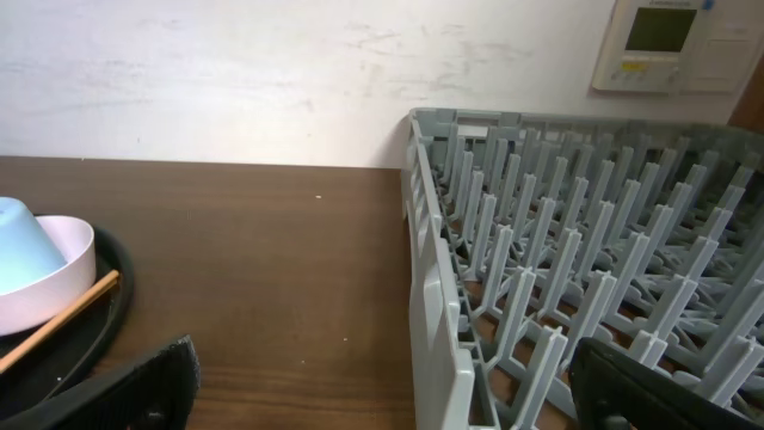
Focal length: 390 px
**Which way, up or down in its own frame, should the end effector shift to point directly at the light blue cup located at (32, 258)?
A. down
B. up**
A.

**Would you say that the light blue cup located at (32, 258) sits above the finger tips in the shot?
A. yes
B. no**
A.

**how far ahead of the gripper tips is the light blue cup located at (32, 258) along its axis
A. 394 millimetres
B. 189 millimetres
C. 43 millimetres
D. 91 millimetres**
B.

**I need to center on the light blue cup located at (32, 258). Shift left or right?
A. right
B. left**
B.

